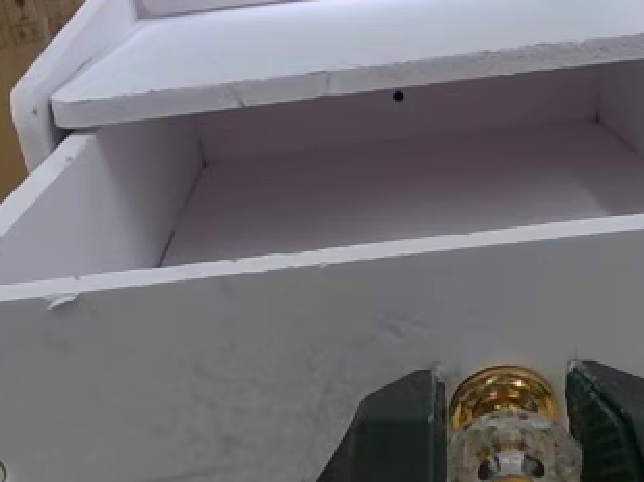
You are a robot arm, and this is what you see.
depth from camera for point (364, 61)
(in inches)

approximately 6.4 in

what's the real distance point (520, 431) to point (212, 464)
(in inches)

approximately 1.6 in

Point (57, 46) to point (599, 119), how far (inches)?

approximately 6.1 in

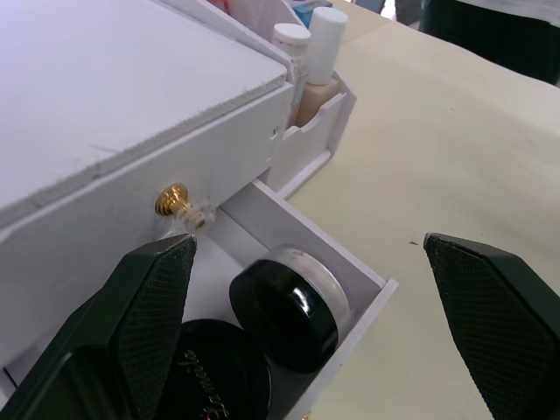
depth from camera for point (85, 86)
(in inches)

approximately 4.8 in

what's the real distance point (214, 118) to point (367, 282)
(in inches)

approximately 4.2 in

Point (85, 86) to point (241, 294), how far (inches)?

approximately 4.2 in

